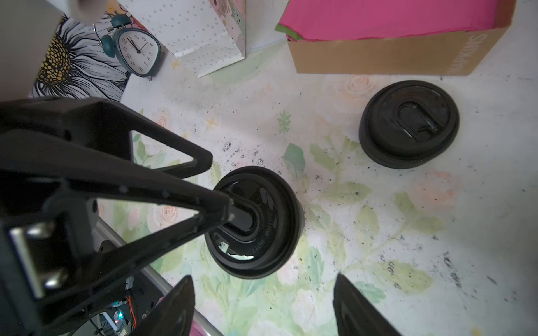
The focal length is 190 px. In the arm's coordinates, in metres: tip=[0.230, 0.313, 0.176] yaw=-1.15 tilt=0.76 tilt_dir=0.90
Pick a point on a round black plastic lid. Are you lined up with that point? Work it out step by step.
Round black plastic lid: pixel (251, 250)
Going straight down, the gripper lands at: (293, 260)
Offset right in the picture ~ -0.028 m
Offset up in the picture ~ 0.007 m
Picture right, in the arm's axes = (cos(yaw), sin(yaw)) = (cos(-1.15), sin(-1.15)) = (0.408, -0.913)
Picture up, in the arm's axes = (-sin(yaw), cos(yaw)) = (0.913, 0.408)
Move = offset right * picture right + offset up * picture up = -0.028 * (0.408, -0.913) + 0.007 * (0.913, 0.408) = (-0.005, 0.028) m
New position = tip + move = (0.230, 0.313) + (-0.005, 0.028) = (0.225, 0.341) m
Distance to move = sqrt((-0.005)**2 + 0.028**2) = 0.028 m
Lined up (within 0.02 m)? 0.028 >= 0.02, so no
